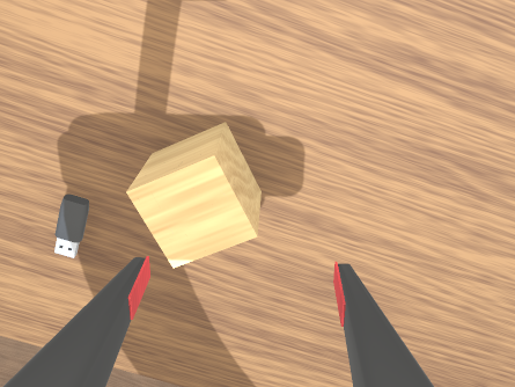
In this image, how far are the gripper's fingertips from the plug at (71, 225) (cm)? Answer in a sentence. The straight-line distance between the gripper tips and the plug at (71, 225) is 15.2 cm.
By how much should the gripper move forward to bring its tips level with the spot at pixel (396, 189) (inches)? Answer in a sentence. Ignoring sideways offset, the spot at pixel (396, 189) is ahead of the fingertips along the approach axis by 4.2 in.
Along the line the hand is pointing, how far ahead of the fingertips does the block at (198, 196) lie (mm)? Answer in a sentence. The block at (198, 196) lies ahead of the gripper tips, along the gripper axis, by 61 mm.
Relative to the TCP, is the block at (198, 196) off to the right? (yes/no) no
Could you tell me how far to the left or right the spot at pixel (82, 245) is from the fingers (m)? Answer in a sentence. To line the gripper up with the spot at pixel (82, 245), it needs to move 0.104 m to the left.
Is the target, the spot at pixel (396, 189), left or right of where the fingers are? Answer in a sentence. To center on the spot at pixel (396, 189), the arm must translate right.
